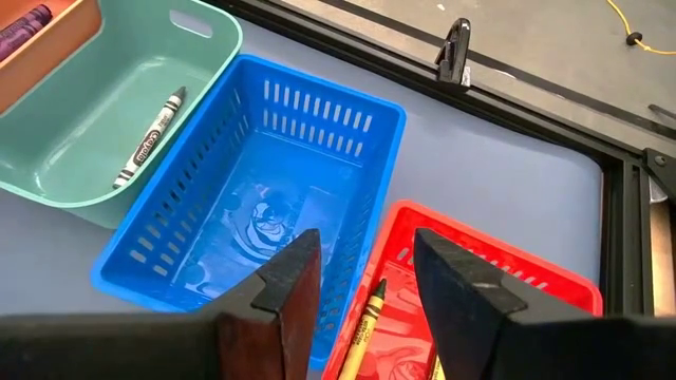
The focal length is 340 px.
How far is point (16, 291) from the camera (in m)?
0.19
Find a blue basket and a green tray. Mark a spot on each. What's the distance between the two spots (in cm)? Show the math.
Blue basket: at (276, 169), depth ~ 24.2 cm
Green tray: at (165, 43), depth ~ 25.8 cm
Difference in the image plane ~ 12.9 cm
Depth difference = 25.8 - 24.2 = 1.6 cm
Total distance = sqrt(difference in the image plane**2 + depth difference**2) = sqrt(12.9**2 + 1.6**2) = 13.0 cm
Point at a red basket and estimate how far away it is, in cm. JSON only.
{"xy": [399, 354], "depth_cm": 19.7}
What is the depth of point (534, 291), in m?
0.07
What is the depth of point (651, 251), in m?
0.24
